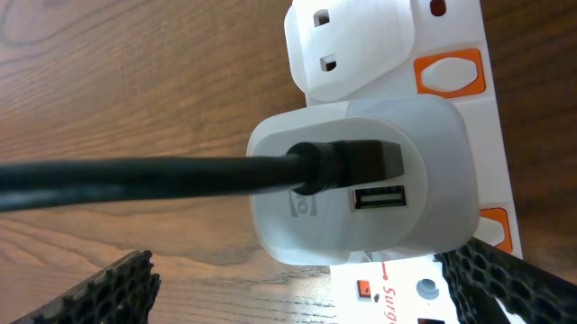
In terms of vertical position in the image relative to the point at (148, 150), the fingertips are further down.
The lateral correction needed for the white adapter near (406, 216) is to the right.
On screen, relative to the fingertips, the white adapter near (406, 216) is higher.
